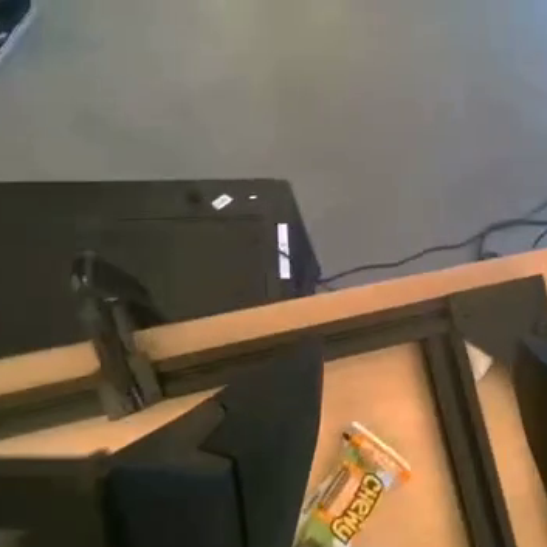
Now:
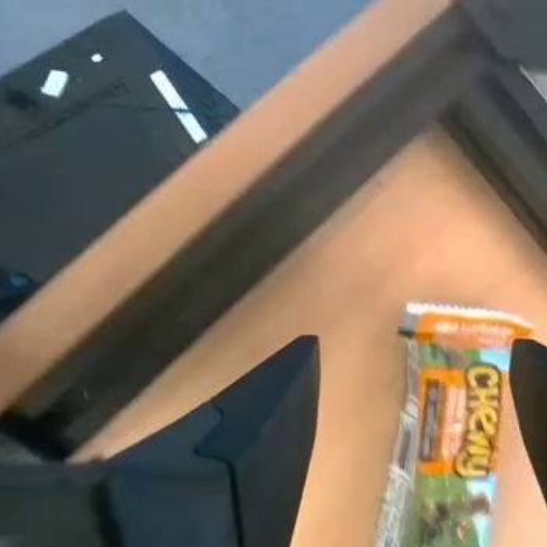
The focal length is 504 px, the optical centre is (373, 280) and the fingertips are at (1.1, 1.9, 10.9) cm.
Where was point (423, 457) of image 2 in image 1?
[320, 506]
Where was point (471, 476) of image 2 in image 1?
[338, 536]
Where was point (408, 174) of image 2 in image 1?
[387, 360]
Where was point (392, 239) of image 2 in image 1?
[364, 388]
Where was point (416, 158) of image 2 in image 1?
[395, 354]
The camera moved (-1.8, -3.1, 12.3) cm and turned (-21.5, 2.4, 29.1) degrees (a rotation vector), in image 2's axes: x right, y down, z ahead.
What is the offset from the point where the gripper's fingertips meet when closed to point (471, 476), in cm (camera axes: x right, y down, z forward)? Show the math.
Match in image 1: (338, 536)
Lens distortion: small
Corrected for the turn = (338, 536) rotated by (21.5, -2.4, -29.1) degrees = (393, 326)
Parallax in y = 326 − 476 = -150 px
Pixels from centre = 326 − 280 = 46 px
Depth = (focal length × move down − pixels from centre × move ahead) / parallax = (504 × (-3.1) − 46 × 12.3) / (-150) = (-1562.4 − 565.8) / (-150) = -2128.2 / (-150) = 14.2 cm
Right of the camera = (x − centre x) × depth / focal length = (471 − 373) × 14.2 / 504 = 2.8 cm
Down from the camera = (y − centre y) × depth / focal length = (476 − 280) × 14.2 / 504 = 5.5 cm
From the fingertips = (right, down, depth) − fingertips = (2.8, 5.5, 14.2) − (1.1, 1.9, 10.9) = (1.7, 3.6, 3.3) cm
Between the fingers? no
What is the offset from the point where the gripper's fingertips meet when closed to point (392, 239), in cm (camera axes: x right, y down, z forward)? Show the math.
Match in image 1: (364, 388)
Lens distortion: small
Corrected for the turn = (364, 388) rotated by (21.5, -2.4, -29.1) degrees = (350, 201)
Parallax in x = 350 − 392 = -42 px
Pixels from centre = 350 − 373 = -23 px
Depth = (focal length × move right − pixels from centre × move ahead) / parallax = (504 × (-1.8) − (-23) × 12.3) / (-42) = (-907.2 − (-282.9)) / (-42) = -624.3 / (-42) = 14.9 cm
Right of the camera = (x − centre x) × depth / focal length = (392 − 373) × 14.9 / 504 = 0.6 cm
Down from the camera = (y − centre y) × depth / focal length = (239 − 280) × 14.9 / 504 = -1.2 cm
From the fingertips = (right, down, depth) − fingertips = (0.6, -1.2, 14.9) − (1.1, 1.9, 10.9) = (-0.5, -3.1, 4.0) cm
Between the fingers? no
